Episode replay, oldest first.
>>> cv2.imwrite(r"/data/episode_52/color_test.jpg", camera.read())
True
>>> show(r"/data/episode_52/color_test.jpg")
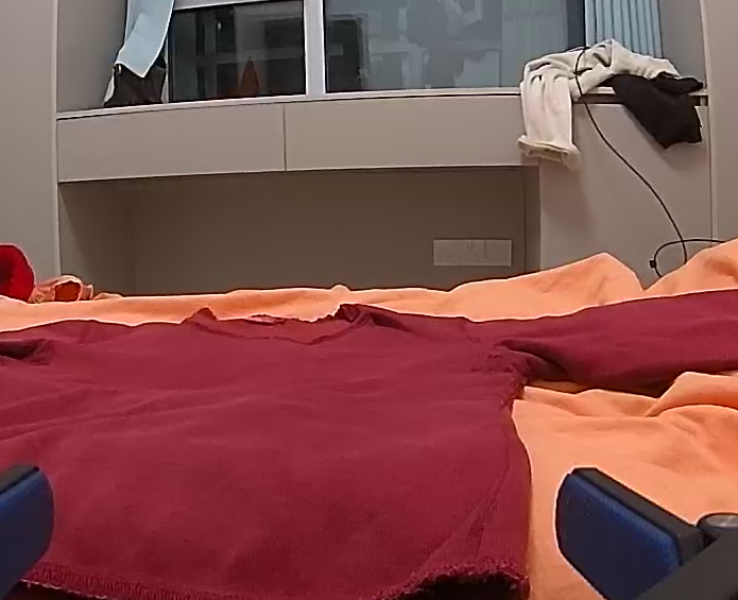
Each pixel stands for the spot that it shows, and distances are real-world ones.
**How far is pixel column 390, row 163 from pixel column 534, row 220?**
0.46 m

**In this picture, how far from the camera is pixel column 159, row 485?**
0.27 m

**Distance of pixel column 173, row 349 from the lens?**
0.62 m

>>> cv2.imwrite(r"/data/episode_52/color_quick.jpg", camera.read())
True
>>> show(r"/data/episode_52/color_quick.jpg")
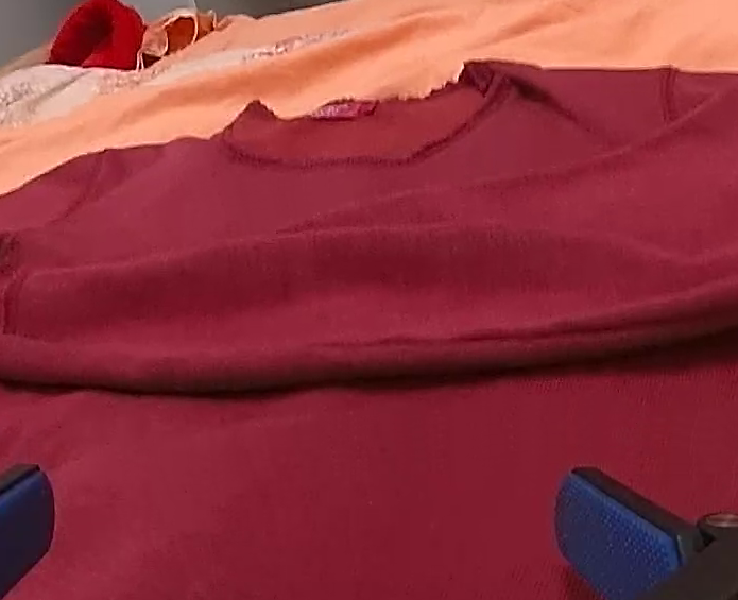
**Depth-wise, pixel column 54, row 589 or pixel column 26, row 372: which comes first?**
pixel column 54, row 589

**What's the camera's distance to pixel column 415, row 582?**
0.17 m

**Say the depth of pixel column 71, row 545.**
0.19 m

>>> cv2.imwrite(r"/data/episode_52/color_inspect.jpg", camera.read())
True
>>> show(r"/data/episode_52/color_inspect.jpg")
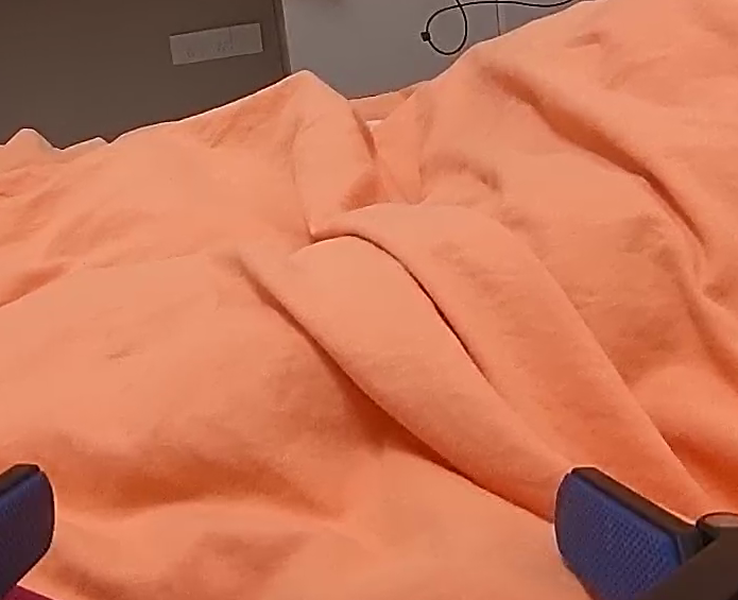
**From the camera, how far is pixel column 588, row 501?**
0.12 m

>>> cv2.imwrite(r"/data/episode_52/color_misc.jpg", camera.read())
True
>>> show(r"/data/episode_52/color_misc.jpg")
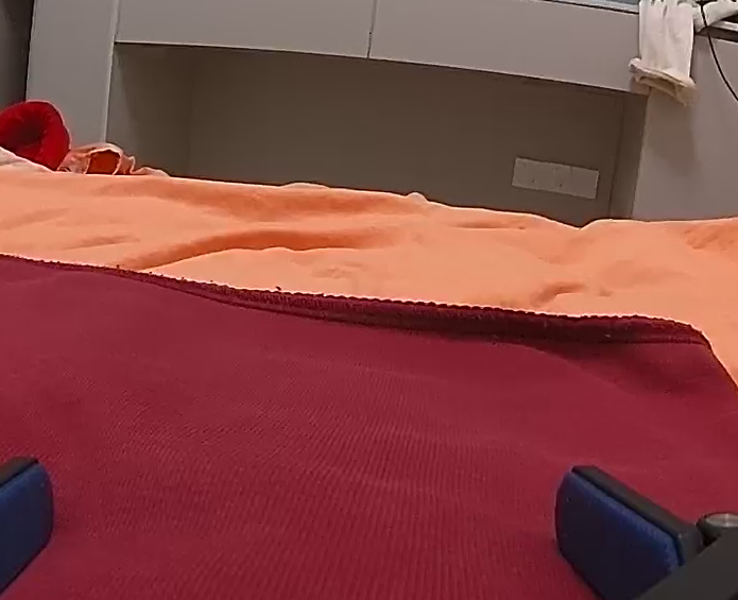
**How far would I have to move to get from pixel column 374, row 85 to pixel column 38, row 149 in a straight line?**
1.26 m

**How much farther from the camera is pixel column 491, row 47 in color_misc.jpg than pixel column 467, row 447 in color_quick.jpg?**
1.58 m

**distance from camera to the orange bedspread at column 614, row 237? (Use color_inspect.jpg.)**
0.25 m

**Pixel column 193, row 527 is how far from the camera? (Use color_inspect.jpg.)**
0.20 m

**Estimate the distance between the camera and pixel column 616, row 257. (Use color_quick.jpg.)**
0.24 m

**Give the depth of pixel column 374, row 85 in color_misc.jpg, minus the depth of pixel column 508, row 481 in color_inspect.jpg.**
2.18 m

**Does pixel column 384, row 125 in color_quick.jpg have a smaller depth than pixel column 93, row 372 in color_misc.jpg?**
no

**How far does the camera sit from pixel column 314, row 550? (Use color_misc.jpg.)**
0.14 m

